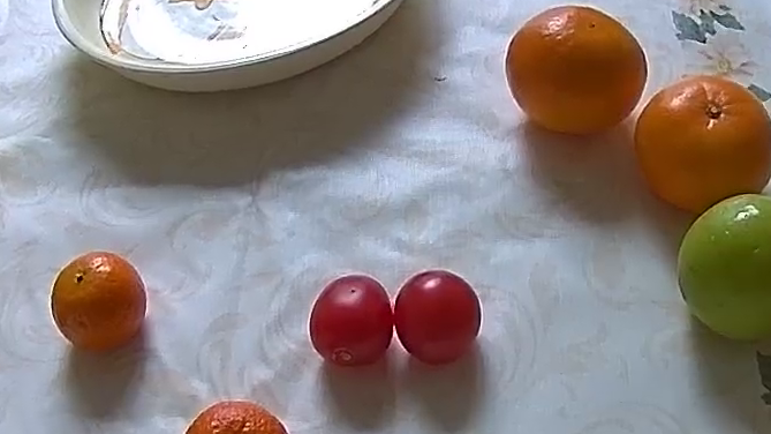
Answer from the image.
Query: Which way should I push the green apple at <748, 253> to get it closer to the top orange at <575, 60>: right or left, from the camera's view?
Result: Left.
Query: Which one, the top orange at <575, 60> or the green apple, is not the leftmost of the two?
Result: The green apple.
